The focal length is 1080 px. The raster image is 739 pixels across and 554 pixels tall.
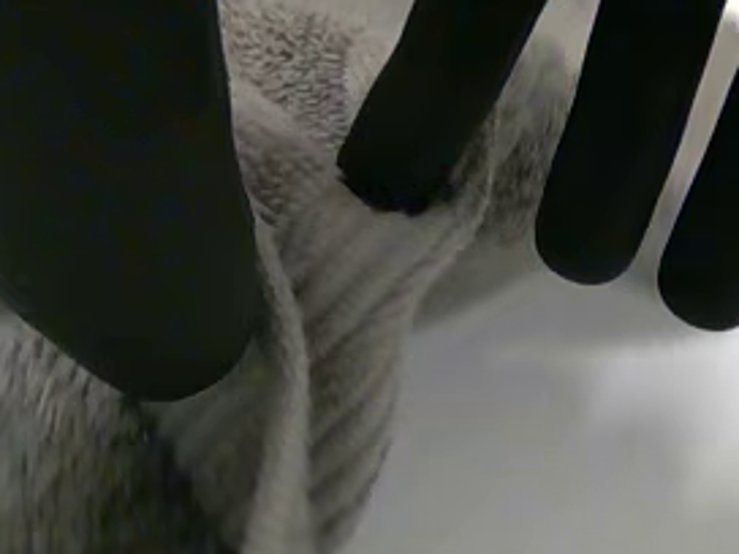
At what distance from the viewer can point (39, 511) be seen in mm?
142

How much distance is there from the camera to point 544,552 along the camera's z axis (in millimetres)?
168

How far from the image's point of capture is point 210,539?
142mm

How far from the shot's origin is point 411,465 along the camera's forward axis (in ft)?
0.571

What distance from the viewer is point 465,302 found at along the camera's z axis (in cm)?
21.2

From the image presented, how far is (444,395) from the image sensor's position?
0.621 feet

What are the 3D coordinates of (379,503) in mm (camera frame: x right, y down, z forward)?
(2, 35, 166)

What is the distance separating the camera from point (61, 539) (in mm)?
140

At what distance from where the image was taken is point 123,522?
14.2cm

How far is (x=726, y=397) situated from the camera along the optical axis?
216 millimetres
